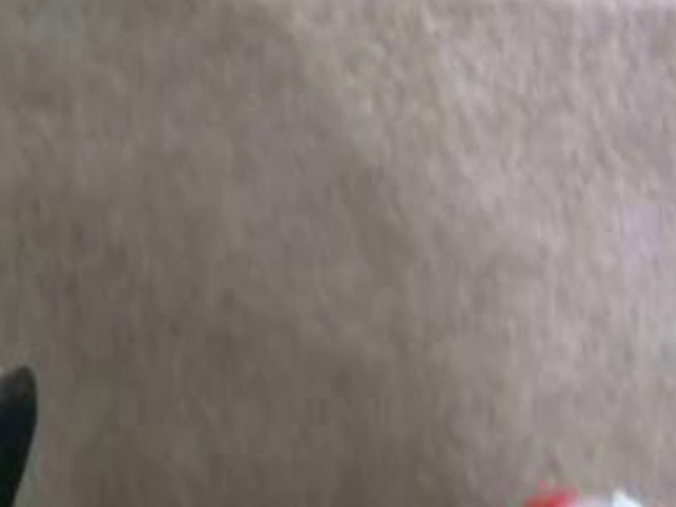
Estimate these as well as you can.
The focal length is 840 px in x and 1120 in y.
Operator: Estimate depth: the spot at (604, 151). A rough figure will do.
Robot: 33 cm or so.
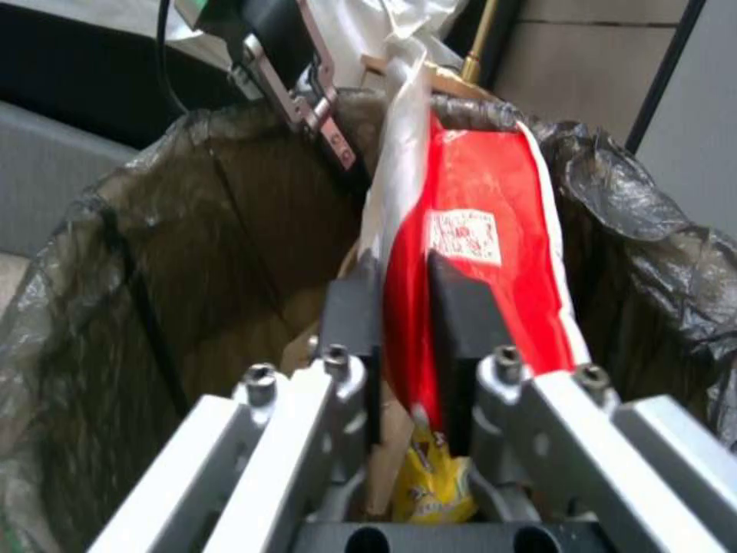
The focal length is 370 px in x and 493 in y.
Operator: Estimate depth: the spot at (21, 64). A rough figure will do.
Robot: 52 cm or so.
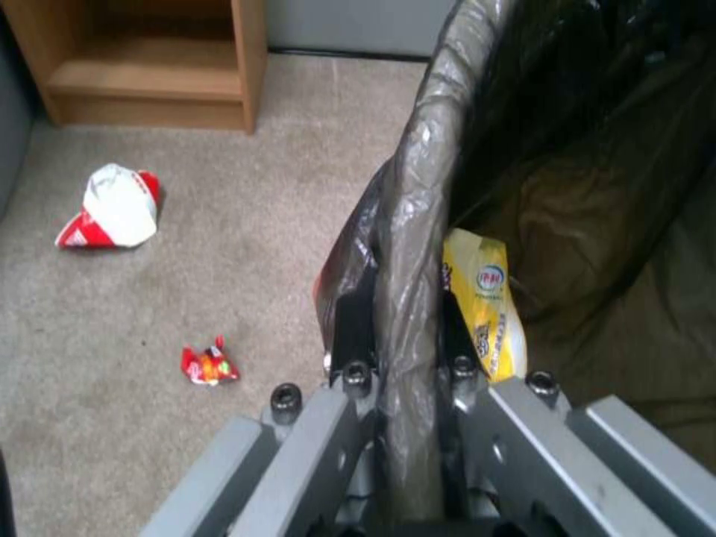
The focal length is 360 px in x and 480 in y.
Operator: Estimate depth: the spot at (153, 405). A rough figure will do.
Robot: 40 cm or so.
